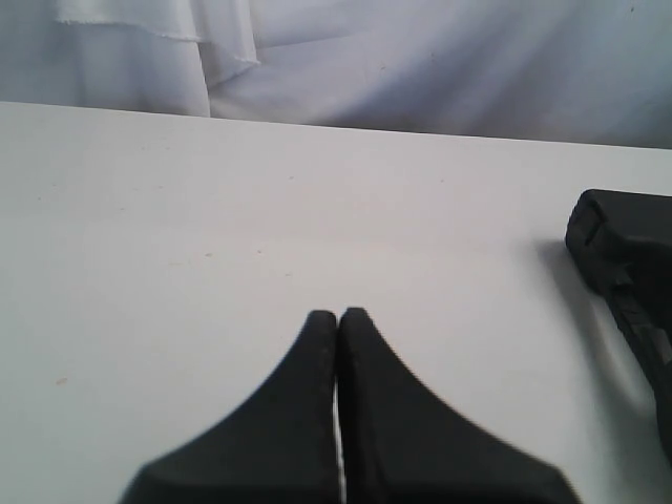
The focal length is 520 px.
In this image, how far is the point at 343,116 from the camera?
0.883 metres

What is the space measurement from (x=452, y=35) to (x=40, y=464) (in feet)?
2.461

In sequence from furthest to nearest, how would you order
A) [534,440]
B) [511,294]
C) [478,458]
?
[511,294], [534,440], [478,458]

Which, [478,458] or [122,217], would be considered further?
[122,217]

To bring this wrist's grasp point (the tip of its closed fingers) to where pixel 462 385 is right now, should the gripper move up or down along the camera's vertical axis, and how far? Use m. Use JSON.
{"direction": "down", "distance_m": 0.069}

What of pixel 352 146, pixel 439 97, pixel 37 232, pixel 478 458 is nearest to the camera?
pixel 478 458

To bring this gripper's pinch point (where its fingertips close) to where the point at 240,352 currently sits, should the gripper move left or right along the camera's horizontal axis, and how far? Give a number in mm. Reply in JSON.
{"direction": "left", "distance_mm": 65}

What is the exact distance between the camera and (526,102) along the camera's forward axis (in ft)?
2.793

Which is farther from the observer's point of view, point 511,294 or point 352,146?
point 352,146

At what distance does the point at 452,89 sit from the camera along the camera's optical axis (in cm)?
84.6

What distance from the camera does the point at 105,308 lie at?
38.0 centimetres

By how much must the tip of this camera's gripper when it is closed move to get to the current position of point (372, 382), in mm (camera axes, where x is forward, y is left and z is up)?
(-36, -4, 7)

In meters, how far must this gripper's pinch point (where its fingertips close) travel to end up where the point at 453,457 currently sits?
0.061

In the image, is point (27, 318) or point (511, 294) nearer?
point (27, 318)

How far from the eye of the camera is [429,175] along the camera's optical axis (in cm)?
57.8

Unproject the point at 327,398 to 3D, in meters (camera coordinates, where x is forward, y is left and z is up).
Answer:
(0.078, 0.001, -0.026)

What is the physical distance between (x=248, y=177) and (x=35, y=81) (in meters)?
0.534

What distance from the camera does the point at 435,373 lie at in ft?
1.120

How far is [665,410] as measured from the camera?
0.295m

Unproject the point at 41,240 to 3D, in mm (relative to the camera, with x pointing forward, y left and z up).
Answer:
(446, 250, -10)

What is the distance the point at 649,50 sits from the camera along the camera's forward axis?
790 millimetres

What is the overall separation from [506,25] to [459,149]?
27.6 centimetres

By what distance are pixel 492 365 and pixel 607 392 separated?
7.1 cm

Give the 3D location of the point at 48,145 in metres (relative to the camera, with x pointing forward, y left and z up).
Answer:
(0.604, 0.330, 0.096)

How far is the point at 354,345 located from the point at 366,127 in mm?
819

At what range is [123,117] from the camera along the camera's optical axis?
68.5cm

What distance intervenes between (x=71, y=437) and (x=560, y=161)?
568 millimetres
